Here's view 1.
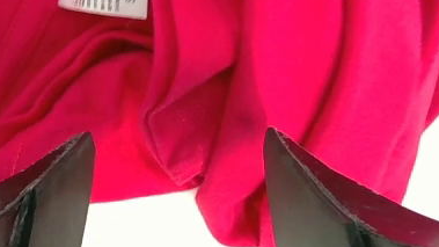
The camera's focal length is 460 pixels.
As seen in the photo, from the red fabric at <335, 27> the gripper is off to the left.
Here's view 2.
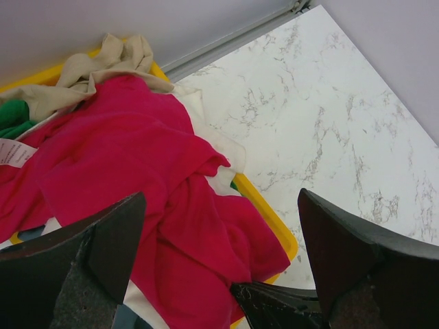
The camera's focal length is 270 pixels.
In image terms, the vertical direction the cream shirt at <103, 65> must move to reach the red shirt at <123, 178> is down.
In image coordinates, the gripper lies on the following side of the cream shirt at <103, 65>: right.
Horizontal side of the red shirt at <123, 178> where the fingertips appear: right
